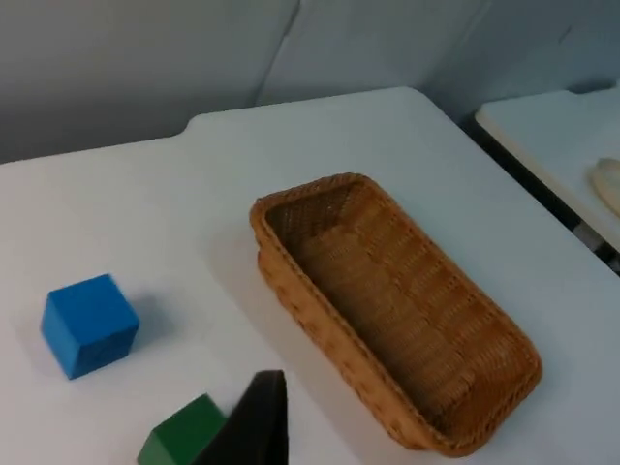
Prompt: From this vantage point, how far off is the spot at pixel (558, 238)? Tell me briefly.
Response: About 91.6cm.

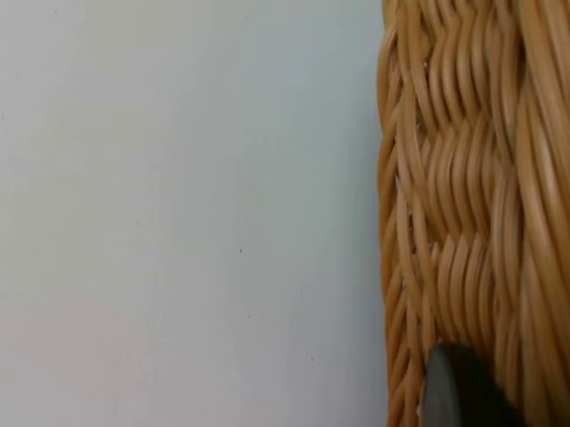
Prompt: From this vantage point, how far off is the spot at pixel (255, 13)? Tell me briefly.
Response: About 27.0cm.

